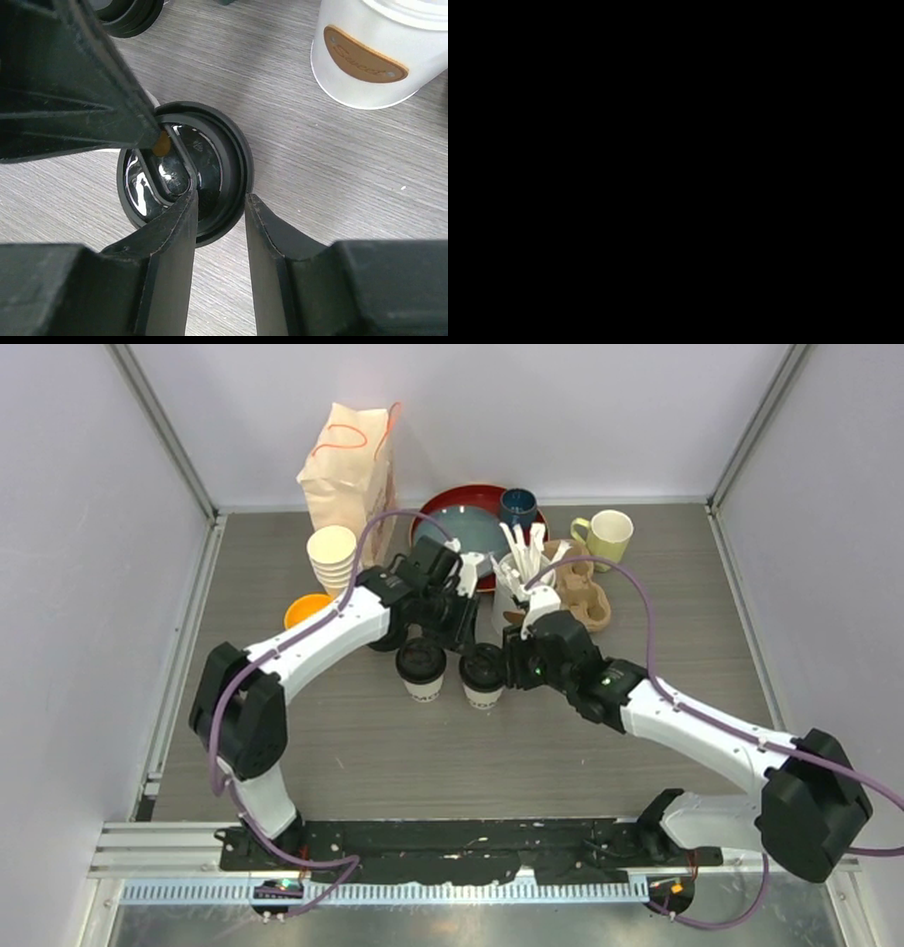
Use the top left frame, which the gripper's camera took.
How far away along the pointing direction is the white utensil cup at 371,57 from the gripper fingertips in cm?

7.2

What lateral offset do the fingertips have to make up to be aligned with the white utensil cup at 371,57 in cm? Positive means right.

+8.9

